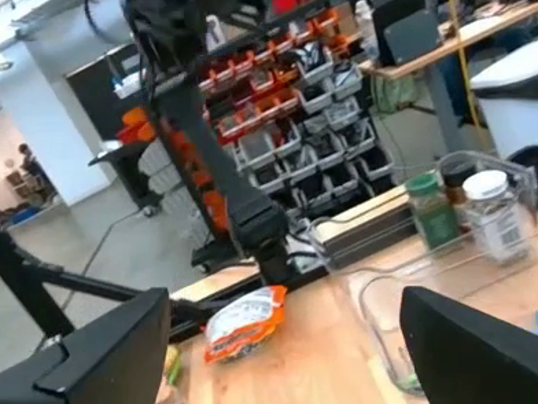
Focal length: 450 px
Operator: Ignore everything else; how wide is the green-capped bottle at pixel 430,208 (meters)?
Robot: Around 0.046 meters, I'd say.
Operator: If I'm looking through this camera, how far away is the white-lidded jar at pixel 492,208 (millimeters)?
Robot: It's 508 millimeters away.
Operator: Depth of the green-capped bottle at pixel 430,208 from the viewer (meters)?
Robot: It's roughly 0.582 meters from the lens.
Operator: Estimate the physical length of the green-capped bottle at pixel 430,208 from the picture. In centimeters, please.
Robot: Probably 9.9 centimeters.
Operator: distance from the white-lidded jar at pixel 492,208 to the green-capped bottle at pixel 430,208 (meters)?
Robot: Around 0.085 meters.
